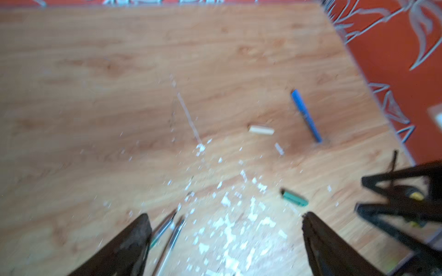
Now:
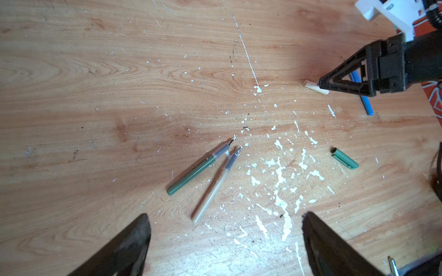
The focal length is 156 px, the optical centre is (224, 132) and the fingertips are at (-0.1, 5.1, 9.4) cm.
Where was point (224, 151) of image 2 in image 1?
[168, 226]
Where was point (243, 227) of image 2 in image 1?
out of view
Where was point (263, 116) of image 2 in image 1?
[208, 175]
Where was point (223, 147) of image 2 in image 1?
[166, 223]
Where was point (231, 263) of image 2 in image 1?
out of view
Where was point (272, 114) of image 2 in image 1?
[217, 170]
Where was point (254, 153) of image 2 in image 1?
[201, 218]
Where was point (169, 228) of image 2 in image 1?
out of view
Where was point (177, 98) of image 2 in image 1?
[116, 182]
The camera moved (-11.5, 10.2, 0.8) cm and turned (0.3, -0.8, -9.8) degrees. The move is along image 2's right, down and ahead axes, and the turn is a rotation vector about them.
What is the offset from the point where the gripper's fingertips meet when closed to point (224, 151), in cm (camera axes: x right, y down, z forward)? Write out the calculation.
In image 1: (168, 226)
Lens distortion: small
Without the rotation = (168, 226) rotated by (-0.3, 0.8, 9.8) degrees = (155, 216)
Shift in x = 155 - 224 = -69 px
Pixels from centre = 155 - 224 = -69 px
Depth = (focal length * move right - pixels from centre * move ahead) / shift = (156 * (-11.5) - (-69) * 0.8) / (-69) = (-1794 - (-55.2)) / (-69) = -1738.8 / (-69) = 25.2 cm
Right of the camera ≈ 0.0 cm
Down from the camera ≈ 2.8 cm
From the fingertips = (right, down, depth) - fingertips = (0.0, 2.8, 25.2) - (-0.1, 5.1, 9.4) = (0.1, -2.3, 15.8) cm
Between the fingers? no
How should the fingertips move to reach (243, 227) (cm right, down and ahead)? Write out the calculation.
In image 1: out of view, so can't triangulate
Depth by eye ≈ 23.5 cm
Right of the camera ≈ 2.8 cm
Down from the camera ≈ 13.4 cm
From the fingertips = (right, down, depth) - fingertips = (2.8, 13.4, 23.5) - (-0.1, 5.1, 9.4) = (2.9, 8.3, 14.1) cm
Between the fingers? no
